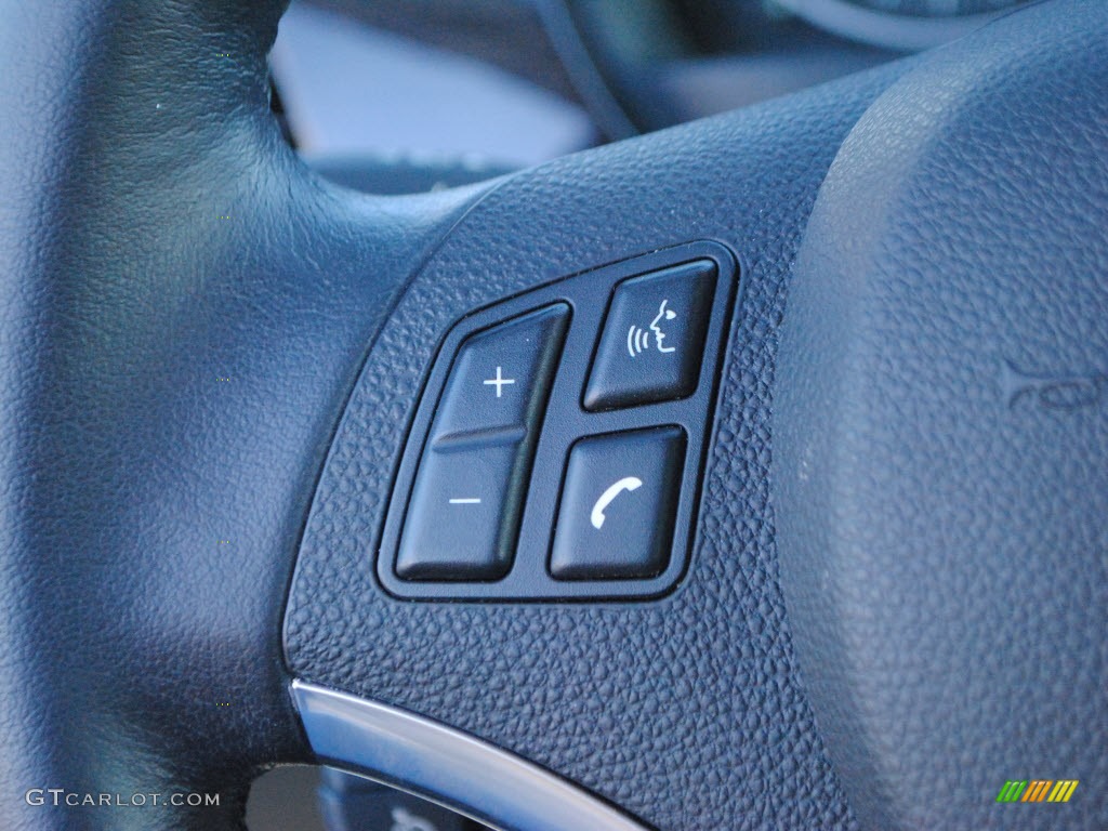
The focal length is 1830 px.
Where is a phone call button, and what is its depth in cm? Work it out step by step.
Location: (618, 505)
Edges: (583, 579), (657, 426)
Apparent size = √((657 - 583)² + (579 - 426)²) = 170 px
True size ≈ 1.9 cm
Distance = focal length × true size / apparent size = 1830 × 1.9 / 170 = 20.5 cm
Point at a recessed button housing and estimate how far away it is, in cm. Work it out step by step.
Location: (565, 436)
Edges: (432, 599), (719, 243)
Apparent size = √((719 - 432)² + (599 - 243)²) = 457 px
True size ≈ 5.2 cm
Distance = focal length × true size / apparent size = 1830 × 5.2 / 457 = 20.8 cm
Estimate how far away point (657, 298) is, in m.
0.211
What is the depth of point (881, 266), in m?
0.180
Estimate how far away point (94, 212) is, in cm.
22.3
